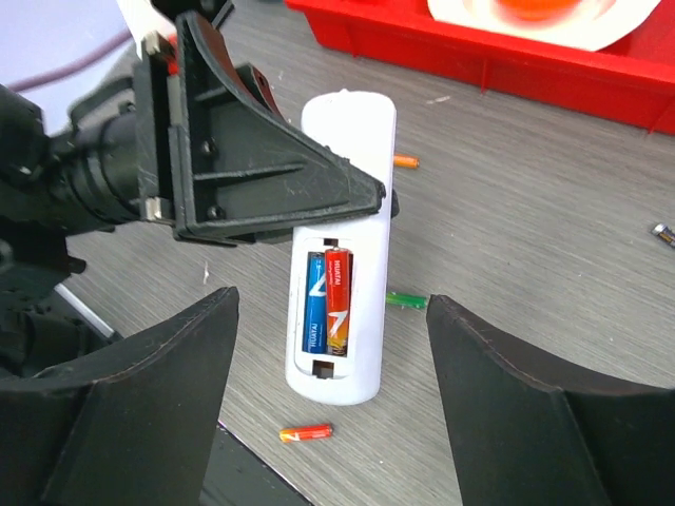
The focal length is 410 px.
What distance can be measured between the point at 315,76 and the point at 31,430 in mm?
463

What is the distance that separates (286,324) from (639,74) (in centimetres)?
33.6

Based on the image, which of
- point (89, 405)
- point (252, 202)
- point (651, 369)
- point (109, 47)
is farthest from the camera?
point (109, 47)

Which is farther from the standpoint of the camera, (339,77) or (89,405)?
(339,77)

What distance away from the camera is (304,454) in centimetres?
33.7

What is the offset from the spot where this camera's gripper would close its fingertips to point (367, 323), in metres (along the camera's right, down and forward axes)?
(0.015, 0.013, 0.030)

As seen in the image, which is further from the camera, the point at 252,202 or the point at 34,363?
the point at 34,363

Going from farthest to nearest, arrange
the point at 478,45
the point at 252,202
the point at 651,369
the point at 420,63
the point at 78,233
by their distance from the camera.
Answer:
the point at 420,63 → the point at 478,45 → the point at 651,369 → the point at 78,233 → the point at 252,202

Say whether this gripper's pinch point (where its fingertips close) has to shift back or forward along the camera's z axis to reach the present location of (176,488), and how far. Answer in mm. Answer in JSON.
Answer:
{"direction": "back", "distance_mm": 51}

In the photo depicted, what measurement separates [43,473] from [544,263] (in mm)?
352

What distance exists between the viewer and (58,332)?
0.380 metres

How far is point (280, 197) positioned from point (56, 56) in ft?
1.820

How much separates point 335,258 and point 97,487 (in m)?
0.119

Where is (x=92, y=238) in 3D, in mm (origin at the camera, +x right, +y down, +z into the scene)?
(-280, -16, 464)

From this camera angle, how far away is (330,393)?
0.180 m

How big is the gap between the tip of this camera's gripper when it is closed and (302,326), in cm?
3.8

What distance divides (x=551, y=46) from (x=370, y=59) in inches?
7.61

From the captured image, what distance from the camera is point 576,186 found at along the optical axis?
352mm

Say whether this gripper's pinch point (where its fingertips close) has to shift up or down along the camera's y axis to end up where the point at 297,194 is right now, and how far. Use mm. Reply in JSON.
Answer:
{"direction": "up", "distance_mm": 43}

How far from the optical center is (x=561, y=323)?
0.321m

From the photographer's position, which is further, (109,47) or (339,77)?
(109,47)

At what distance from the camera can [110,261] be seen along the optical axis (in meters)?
0.448

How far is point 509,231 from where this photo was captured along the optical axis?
35.4 cm

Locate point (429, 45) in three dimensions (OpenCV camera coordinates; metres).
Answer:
(0.083, -0.189, 0.375)

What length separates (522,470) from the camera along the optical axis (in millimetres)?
75

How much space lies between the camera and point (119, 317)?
42.2 cm

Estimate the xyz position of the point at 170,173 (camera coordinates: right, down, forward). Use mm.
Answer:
(-76, -36, 184)
